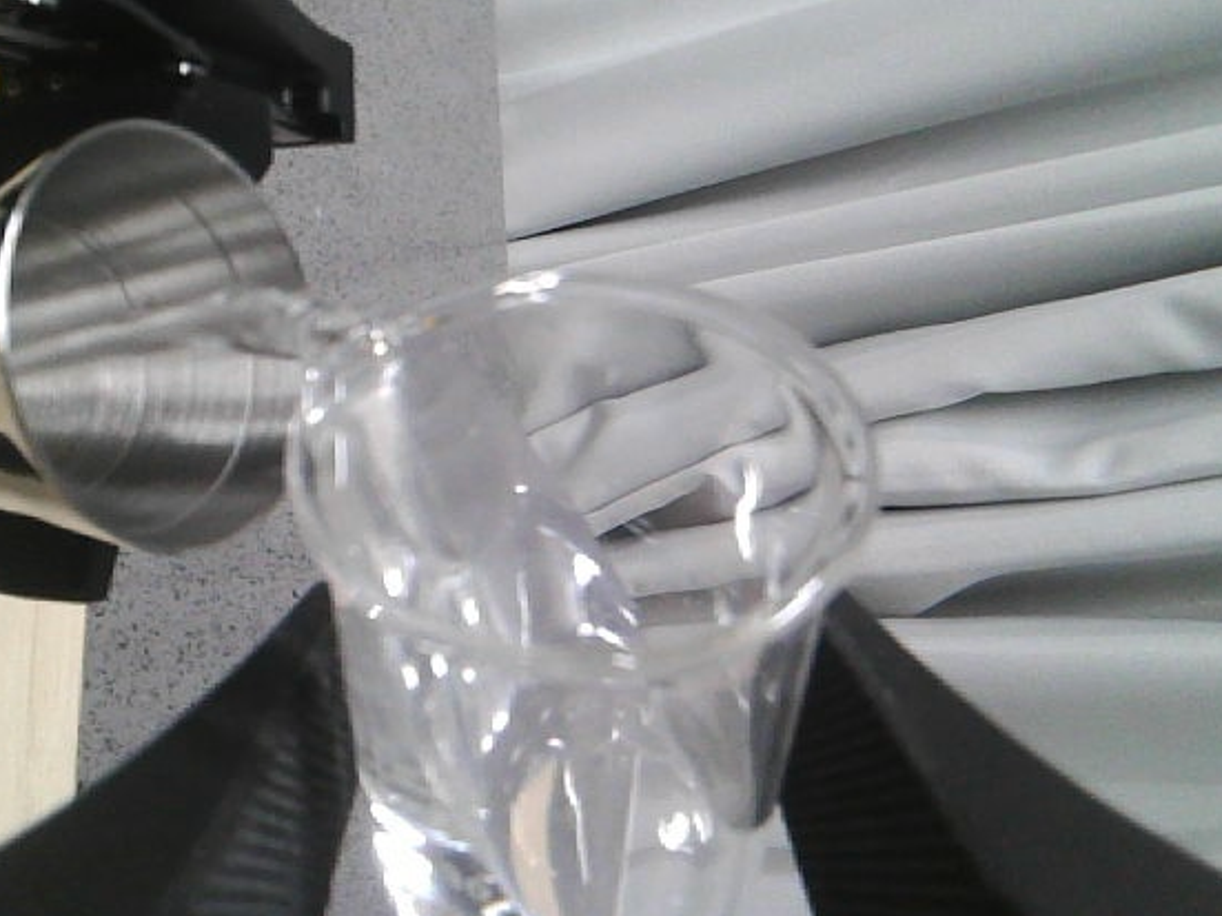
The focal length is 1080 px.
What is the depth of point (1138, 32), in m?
0.55
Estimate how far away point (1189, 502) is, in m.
0.48
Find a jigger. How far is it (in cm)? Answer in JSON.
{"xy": [27, 398], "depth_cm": 10.5}
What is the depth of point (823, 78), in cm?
59.6
